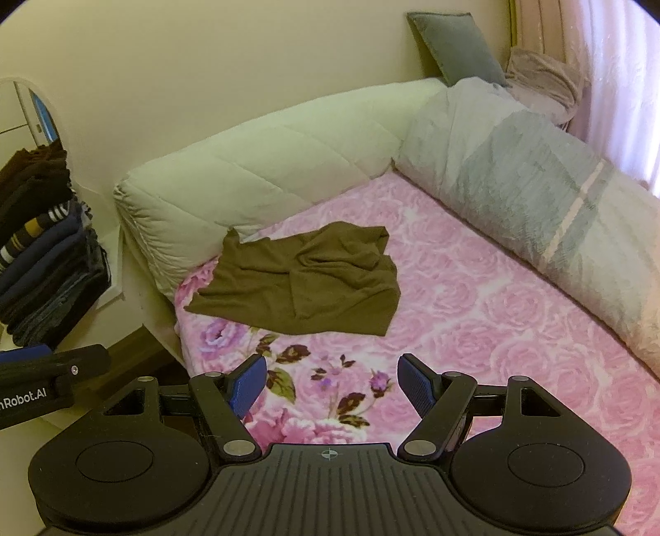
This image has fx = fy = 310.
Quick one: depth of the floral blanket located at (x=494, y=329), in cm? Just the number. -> 54.1
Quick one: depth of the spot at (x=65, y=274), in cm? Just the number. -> 49.6
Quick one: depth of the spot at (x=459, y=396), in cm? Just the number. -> 8.1
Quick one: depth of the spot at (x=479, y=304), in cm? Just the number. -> 58.7
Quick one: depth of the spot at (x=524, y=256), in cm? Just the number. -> 61.9
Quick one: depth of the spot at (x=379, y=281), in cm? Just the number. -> 63.0
